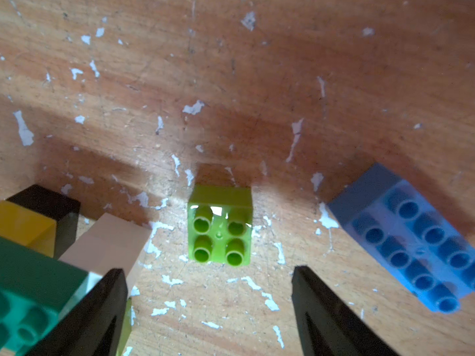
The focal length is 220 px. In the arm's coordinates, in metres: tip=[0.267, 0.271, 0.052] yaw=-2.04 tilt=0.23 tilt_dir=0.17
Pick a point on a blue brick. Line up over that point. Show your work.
Blue brick: pixel (381, 210)
Spot straight below the gripper: (214, 252)
Error right in the picture ≈ 0.074 m
Error up in the picture ≈ 0.025 m
Picture right, in the arm's axes = (cos(yaw), sin(yaw)) = (cos(-2.04), sin(-2.04)) = (-0.452, -0.892)
Picture up, in the arm's axes = (-sin(yaw), cos(yaw)) = (0.892, -0.452)
Move = error right × picture right + error up × picture up = 0.074 × (-0.452, -0.892) + 0.025 × (0.892, -0.452) = (-0.011, -0.077) m
Goal = tip + move = (0.267, 0.271) + (-0.011, -0.077) = (0.256, 0.194) m
Distance to move = √((-0.011)² + (-0.077)²) = 0.078 m
Already lined up (within 0.02 m)? 0.078 ≥ 0.02, so no
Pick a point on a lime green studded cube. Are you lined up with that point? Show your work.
Lime green studded cube: pixel (218, 206)
Spot straight below the gripper: (214, 252)
Error right in the picture ≈ 0.002 m
Error up in the picture ≈ 0.022 m
Picture right, in the arm's axes = (cos(yaw), sin(yaw)) = (cos(-2.04), sin(-2.04)) = (-0.452, -0.892)
Picture up, in the arm's axes = (-sin(yaw), cos(yaw)) = (0.892, -0.452)
Move = error right × picture right + error up × picture up = 0.002 × (-0.452, -0.892) + 0.022 × (0.892, -0.452) = (0.019, -0.012) m
Goal = tip + move = (0.267, 0.271) + (0.019, -0.012) = (0.286, 0.259) m
Distance to move = √(0.019² + (-0.012)²) = 0.022 m
Lined up (within 0.02 m)? 0.022 ≥ 0.02, so no
